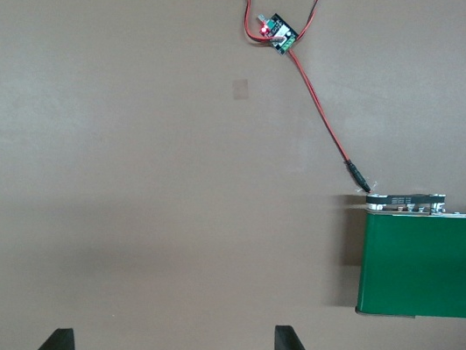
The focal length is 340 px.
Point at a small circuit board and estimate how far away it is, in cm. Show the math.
Position in the image: (274, 27)
Edges: (259, 15), (290, 45)
Size in the image = sqrt((290 - 259)^2 + (45 - 15)^2) = 43 px
Physical size ≈ 6.4 cm
Distance from the camera = focal length * physical size / size in the image = 340 * 6.4 / 43 = 50.6 cm
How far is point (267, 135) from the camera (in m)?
0.532
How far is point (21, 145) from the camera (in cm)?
55.8
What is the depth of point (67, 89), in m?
0.539
